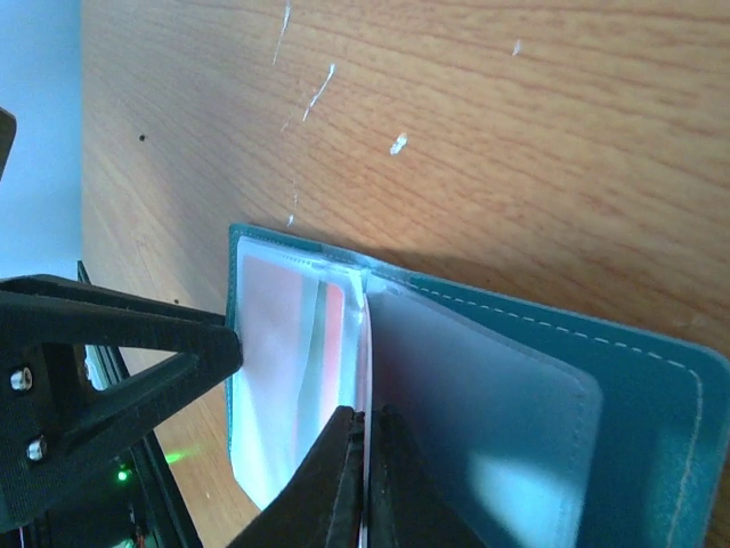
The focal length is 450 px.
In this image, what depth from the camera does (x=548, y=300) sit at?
3.25 inches

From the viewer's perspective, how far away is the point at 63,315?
127 millimetres

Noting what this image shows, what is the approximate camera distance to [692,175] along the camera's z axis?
0.209ft

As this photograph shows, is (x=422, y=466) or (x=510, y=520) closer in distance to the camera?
(x=422, y=466)

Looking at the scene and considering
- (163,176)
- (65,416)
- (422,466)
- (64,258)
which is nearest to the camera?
(422,466)

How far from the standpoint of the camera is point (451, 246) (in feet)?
0.32

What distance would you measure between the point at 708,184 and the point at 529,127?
3.0 cm

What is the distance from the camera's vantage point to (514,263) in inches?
3.42

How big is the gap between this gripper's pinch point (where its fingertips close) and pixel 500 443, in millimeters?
27

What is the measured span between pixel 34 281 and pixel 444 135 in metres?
0.16

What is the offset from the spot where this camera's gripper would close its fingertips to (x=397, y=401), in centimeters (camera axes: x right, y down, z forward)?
(0.7, 0.0, 1.6)

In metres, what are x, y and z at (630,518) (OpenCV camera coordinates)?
(0.044, 0.041, 0.073)

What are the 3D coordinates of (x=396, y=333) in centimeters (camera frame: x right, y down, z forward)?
(0.8, 1.5, 11.0)

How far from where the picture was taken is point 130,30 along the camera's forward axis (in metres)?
0.27

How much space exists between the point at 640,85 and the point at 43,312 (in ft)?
0.49

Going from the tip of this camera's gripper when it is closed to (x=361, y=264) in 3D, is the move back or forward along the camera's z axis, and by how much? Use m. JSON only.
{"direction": "forward", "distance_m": 0.026}

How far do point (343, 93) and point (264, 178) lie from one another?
51 millimetres

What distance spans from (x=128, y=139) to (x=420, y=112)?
0.26 meters

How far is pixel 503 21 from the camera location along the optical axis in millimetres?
84

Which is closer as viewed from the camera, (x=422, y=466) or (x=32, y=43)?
(x=422, y=466)

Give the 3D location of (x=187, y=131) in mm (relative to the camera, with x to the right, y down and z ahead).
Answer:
(-84, -67, 212)

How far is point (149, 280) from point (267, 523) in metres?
0.27

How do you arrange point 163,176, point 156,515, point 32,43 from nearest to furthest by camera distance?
point 163,176 < point 156,515 < point 32,43

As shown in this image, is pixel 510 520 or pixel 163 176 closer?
pixel 510 520

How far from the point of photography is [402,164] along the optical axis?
0.11 meters

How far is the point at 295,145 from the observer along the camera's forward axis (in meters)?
0.14

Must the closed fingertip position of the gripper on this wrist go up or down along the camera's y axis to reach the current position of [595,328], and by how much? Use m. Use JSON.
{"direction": "up", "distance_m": 0.023}
